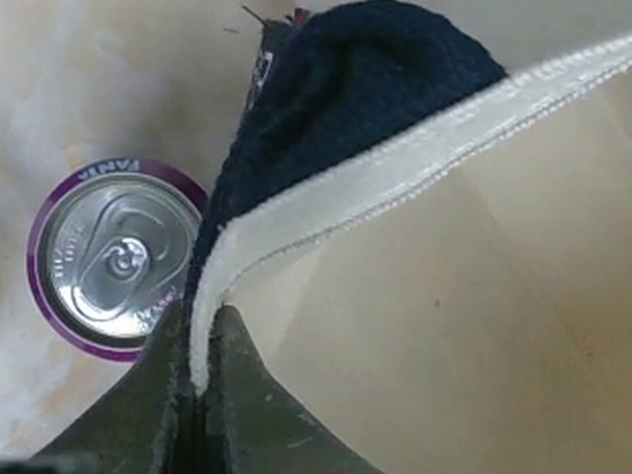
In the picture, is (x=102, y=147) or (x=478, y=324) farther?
(x=478, y=324)

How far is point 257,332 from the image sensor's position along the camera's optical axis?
354 millimetres

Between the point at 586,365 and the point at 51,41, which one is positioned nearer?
the point at 51,41

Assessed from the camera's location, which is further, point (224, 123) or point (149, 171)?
point (224, 123)

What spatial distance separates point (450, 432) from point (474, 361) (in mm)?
34

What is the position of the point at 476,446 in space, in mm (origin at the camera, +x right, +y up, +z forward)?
(71, -95, 374)

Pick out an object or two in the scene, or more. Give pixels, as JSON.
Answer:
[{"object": "navy strap", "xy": [352, 90]}]

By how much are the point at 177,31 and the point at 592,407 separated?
0.253 meters

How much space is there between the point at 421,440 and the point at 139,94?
200 millimetres

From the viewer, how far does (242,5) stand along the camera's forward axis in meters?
0.351

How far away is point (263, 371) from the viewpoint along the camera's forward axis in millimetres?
110

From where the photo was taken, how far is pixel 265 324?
354 millimetres

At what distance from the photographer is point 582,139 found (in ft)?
1.240

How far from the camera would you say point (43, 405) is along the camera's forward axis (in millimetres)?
337

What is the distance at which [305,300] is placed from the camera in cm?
35.8

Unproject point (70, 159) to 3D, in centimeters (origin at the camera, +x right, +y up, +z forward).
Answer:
(-10.8, 3.4, 33.7)

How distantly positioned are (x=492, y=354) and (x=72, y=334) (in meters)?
0.210

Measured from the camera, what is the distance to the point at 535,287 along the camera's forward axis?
37.8 cm
